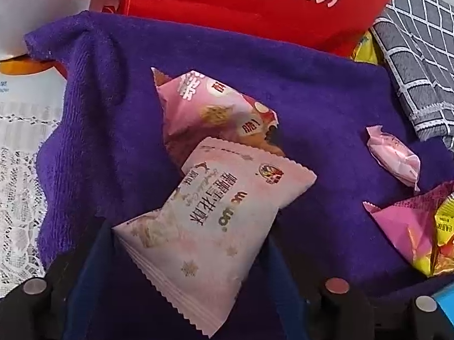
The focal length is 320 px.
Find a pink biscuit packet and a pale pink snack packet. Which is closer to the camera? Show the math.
Pink biscuit packet: at (217, 107), depth ≈ 14.6 cm
Pale pink snack packet: at (217, 236), depth ≈ 10.3 cm
Depths: 10.3 < 14.6
Closer to the camera: pale pink snack packet
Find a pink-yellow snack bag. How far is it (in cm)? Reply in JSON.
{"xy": [445, 229], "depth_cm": 14.1}
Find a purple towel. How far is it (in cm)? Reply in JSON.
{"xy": [108, 140], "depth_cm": 17.7}
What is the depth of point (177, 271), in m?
0.099
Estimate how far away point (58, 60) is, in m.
0.193
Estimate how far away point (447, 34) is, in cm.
34.5
